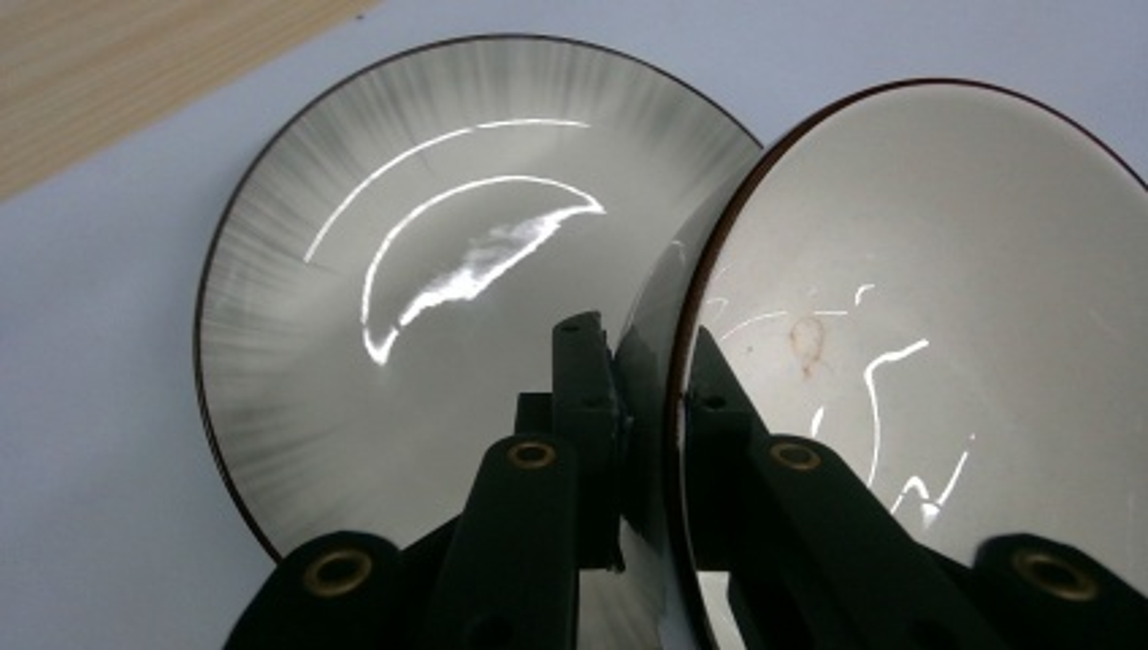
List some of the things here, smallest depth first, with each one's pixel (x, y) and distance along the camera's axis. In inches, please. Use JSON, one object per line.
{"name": "white ceramic plate", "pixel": [938, 285], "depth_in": 6.1}
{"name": "white ceramic plate", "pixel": [380, 291], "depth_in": 7.0}

